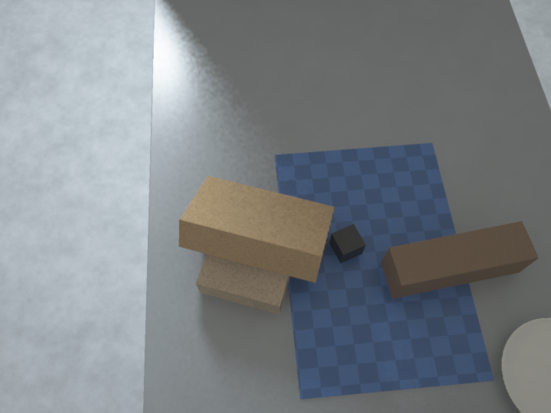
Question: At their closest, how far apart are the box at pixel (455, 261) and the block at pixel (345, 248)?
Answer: 0.026 metres.

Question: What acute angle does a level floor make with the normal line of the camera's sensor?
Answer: 64°.

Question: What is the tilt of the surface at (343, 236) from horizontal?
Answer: 0°.

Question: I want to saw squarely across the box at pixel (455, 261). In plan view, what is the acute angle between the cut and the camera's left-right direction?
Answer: 78°.

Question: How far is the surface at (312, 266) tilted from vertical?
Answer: 28°.

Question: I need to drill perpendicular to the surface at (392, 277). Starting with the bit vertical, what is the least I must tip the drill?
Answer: 90°.

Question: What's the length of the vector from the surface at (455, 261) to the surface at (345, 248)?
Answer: 0.131 metres.

